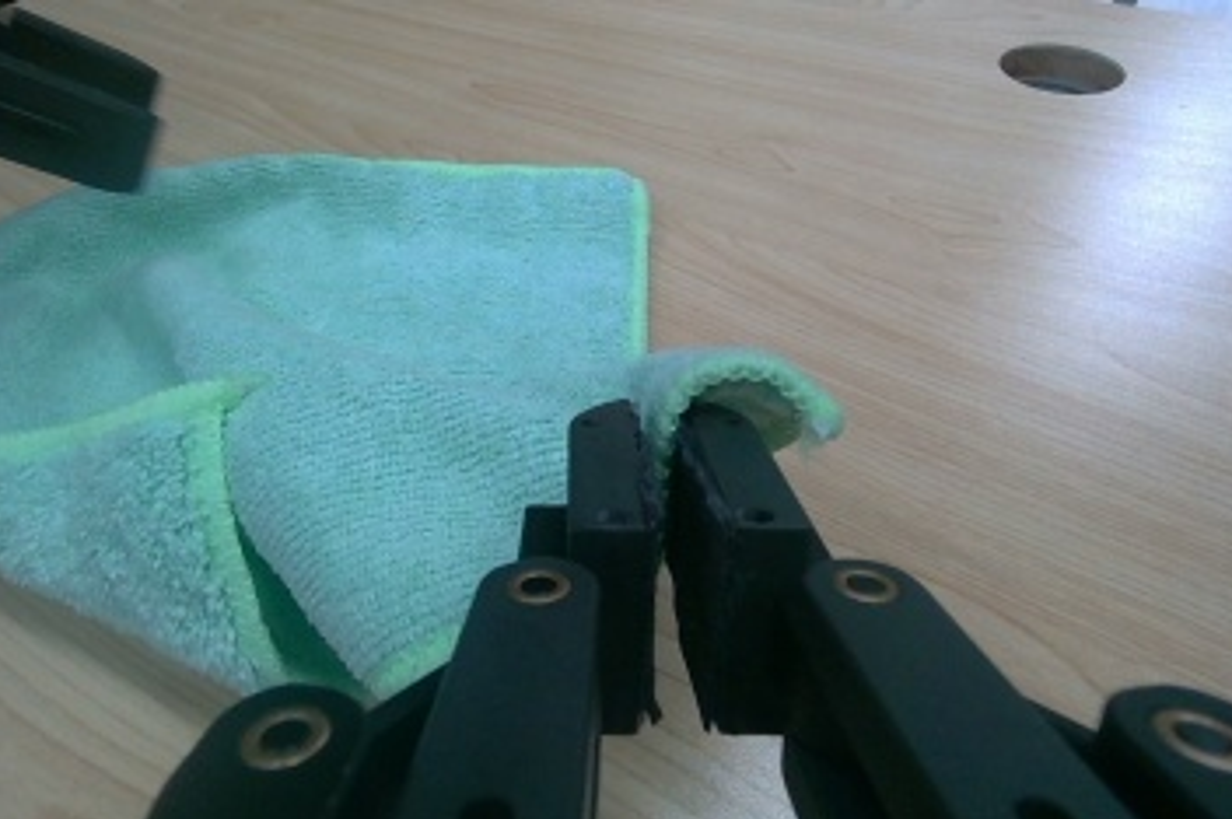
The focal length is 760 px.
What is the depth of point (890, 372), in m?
0.215
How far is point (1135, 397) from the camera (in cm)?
20.5
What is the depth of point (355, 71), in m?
0.364
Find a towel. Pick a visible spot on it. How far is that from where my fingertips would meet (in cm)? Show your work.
Where the fingertips would meet: pixel (650, 463), depth ≈ 11.2 cm
Towel: pixel (239, 376), depth ≈ 18.8 cm
Forward = object depth - fingertip depth = 18.8 - 11.2 = 7.6 cm
Right of the fingertips ≈ -9.6 cm
Down from the fingertips ≈ -1.7 cm
Total distance = sqrt(forward^2 + right^2 + down^2) = sqrt(7.6^2 + (-9.6)^2 + (-1.7)^2) = 12.4 cm
